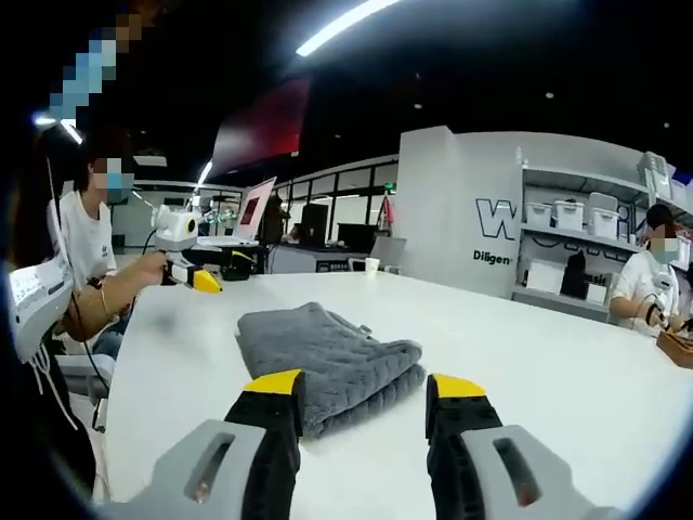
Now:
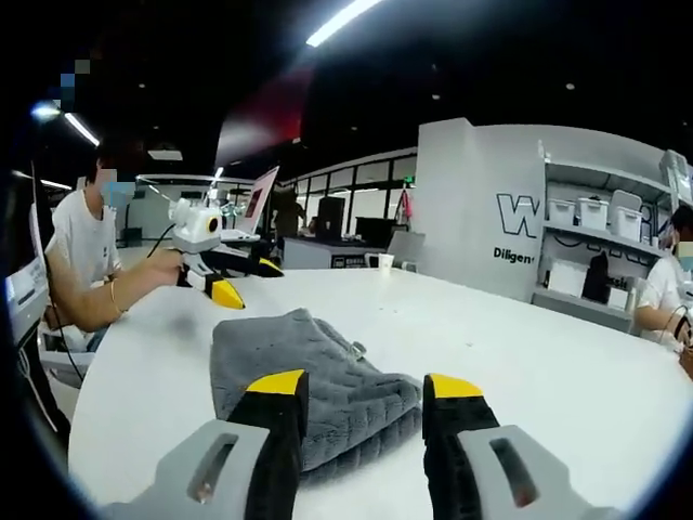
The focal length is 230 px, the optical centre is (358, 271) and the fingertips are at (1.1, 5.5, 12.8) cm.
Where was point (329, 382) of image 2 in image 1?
[349, 352]
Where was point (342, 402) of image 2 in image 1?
[362, 362]
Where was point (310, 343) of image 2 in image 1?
[325, 328]
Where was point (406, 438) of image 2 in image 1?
[411, 390]
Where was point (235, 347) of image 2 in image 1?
[264, 332]
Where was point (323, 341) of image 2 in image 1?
[335, 326]
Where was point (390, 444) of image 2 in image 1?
[401, 392]
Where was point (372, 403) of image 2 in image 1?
[388, 358]
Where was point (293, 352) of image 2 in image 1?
[313, 334]
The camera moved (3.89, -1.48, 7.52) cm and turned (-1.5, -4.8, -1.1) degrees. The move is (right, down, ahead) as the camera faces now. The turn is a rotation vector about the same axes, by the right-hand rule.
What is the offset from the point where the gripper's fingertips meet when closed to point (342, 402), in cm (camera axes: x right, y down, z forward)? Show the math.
Same point in image 1: (362, 362)
Lens distortion: too large to triangulate
Depth by eye ≈ 17.7 cm
Right of the camera ≈ -1.4 cm
Down from the camera ≈ 11.4 cm
Offset = (right, down, depth) − fingertips = (-1.4, 11.4, 17.7) − (1.1, 5.5, 12.8) = (-2.5, 5.9, 4.9) cm
Would the fingertips close on that exact spot? no
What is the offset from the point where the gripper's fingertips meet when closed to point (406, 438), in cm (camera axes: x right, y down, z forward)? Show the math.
Same point in image 1: (411, 390)
Lens distortion: too large to triangulate
Depth by eye ≈ 16.2 cm
Right of the camera ≈ 4.3 cm
Down from the camera ≈ 14.9 cm
Offset = (right, down, depth) − fingertips = (4.3, 14.9, 16.2) − (1.1, 5.5, 12.8) = (3.2, 9.4, 3.4) cm
Would the fingertips close on that exact spot? no
